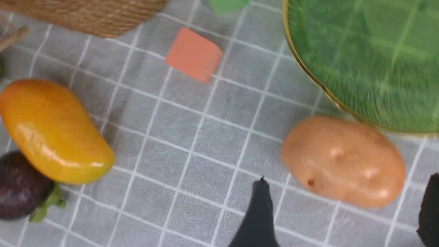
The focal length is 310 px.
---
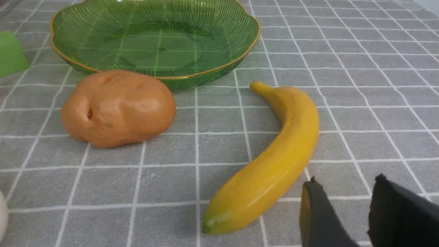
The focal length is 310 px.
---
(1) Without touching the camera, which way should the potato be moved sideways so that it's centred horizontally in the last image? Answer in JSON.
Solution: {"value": "right"}
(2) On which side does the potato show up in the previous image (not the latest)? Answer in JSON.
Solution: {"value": "right"}
